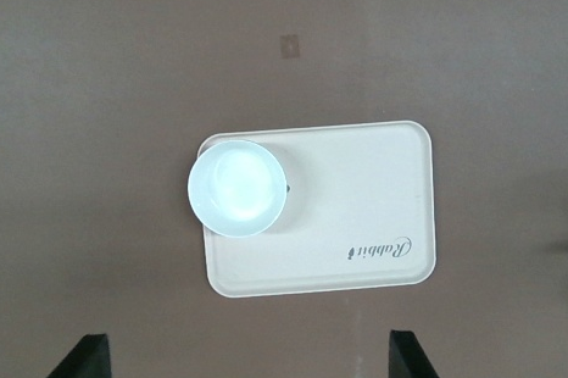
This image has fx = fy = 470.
Operator: Horizontally speaking, is the white bowl at (238, 188) right of the tool tip? Reply YES or NO.
Robot: NO
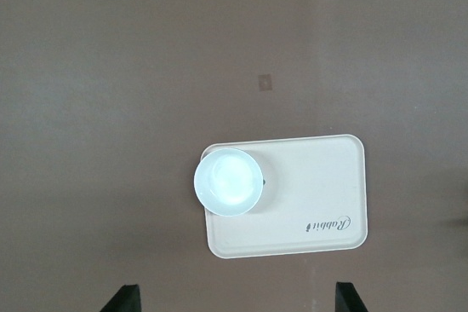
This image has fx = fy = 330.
Operator: Horizontally speaking, is the white bowl at (228, 178) right of the tool tip? Reply YES or NO.
Robot: NO
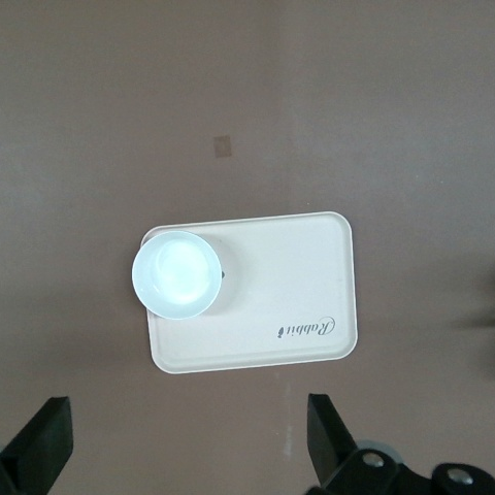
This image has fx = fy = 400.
Operator: Horizontally speaking, is the white bowl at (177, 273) right of the tool tip? Reply YES or NO.
Robot: NO
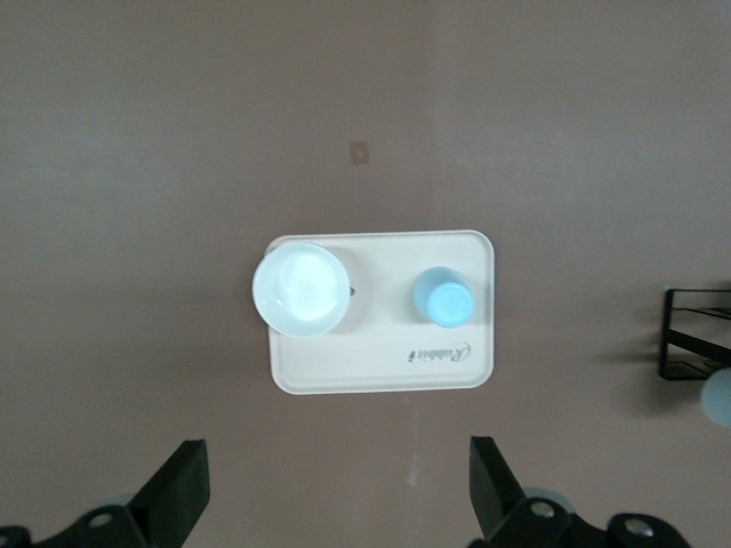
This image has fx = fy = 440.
Operator: Horizontally speaking, is the white bowl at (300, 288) right of the tool tip? Reply YES or NO.
Robot: NO
